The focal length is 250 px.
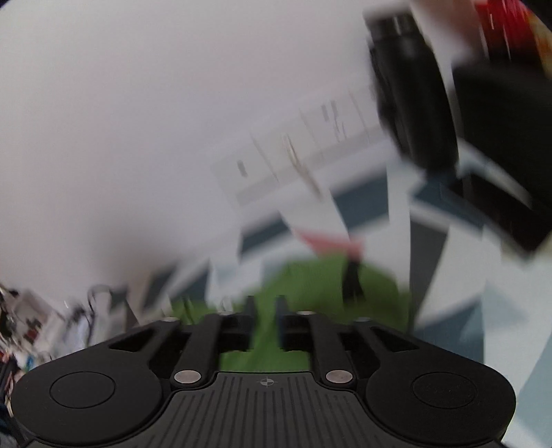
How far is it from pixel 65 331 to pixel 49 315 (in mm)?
139

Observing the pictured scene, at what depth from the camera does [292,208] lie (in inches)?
17.80

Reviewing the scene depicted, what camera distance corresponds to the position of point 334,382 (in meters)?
0.054

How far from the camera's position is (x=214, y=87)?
33.2 centimetres

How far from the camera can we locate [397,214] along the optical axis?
0.999ft

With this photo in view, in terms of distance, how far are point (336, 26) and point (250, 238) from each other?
380 mm

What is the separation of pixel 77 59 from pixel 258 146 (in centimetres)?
37.6

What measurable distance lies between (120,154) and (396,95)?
0.460m

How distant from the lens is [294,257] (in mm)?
363

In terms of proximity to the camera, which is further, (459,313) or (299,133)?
(299,133)

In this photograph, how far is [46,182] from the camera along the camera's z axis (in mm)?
429

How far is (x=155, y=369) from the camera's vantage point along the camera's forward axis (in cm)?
6.2

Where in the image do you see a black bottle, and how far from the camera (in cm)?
(414, 103), 25.5 cm

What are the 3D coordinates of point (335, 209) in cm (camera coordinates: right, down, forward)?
(11.0, -4.9, 38.4)

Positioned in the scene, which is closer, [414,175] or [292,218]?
[414,175]

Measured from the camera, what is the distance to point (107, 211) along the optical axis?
0.484 metres

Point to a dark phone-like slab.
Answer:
(497,207)

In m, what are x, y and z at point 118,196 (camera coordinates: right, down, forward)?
(-0.297, -0.090, 0.462)

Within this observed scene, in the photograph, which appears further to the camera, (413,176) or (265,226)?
(265,226)
